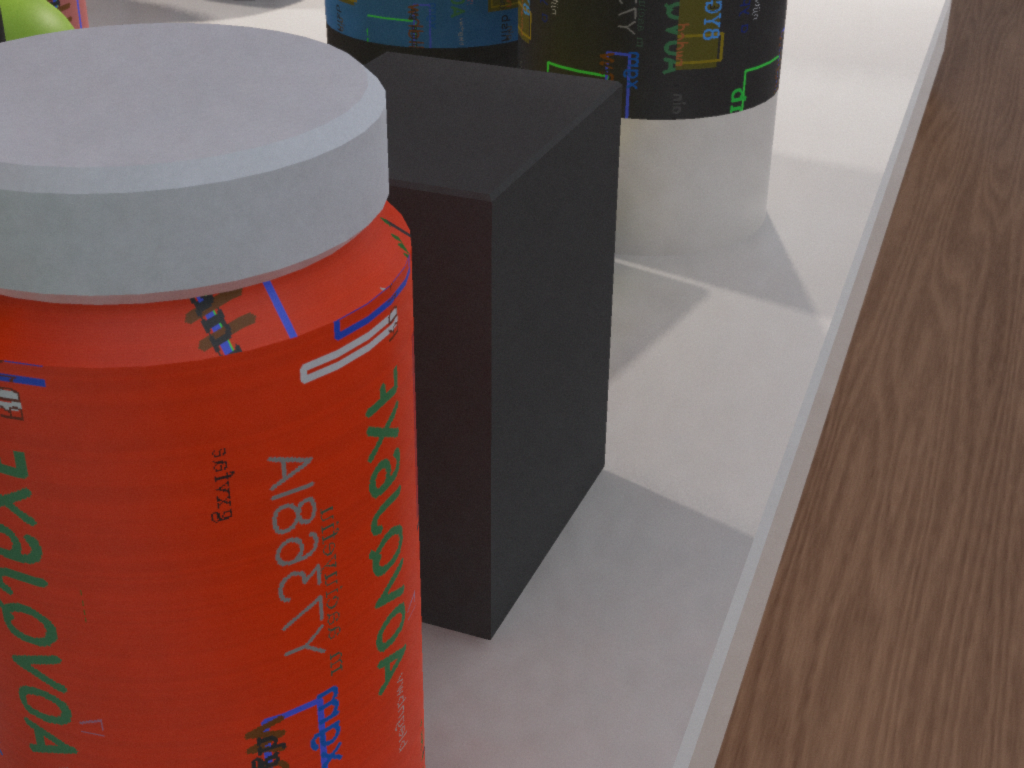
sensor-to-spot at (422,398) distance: 243 mm
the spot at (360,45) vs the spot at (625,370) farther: The spot at (360,45)
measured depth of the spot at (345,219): 159 mm
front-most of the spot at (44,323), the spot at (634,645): The spot at (44,323)
